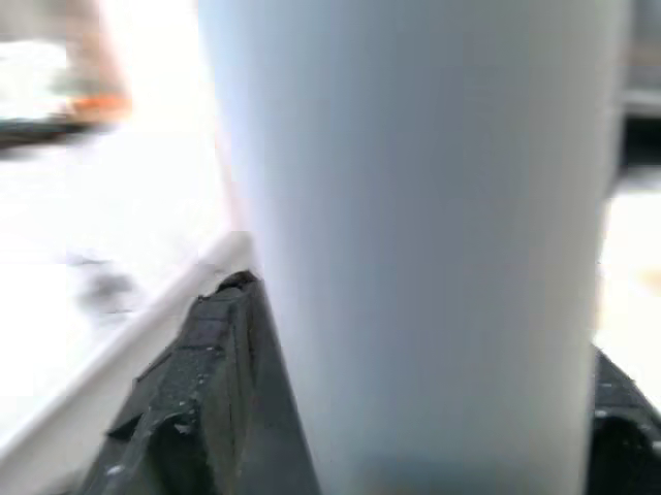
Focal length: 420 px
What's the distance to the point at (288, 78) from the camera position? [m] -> Around 0.042 m.
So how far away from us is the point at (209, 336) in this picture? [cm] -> Around 7.1 cm.
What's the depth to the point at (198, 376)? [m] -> Around 0.064 m.
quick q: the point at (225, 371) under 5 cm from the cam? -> No.
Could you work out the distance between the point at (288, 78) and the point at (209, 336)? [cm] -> Around 4.7 cm.
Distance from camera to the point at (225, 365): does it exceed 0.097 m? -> No.
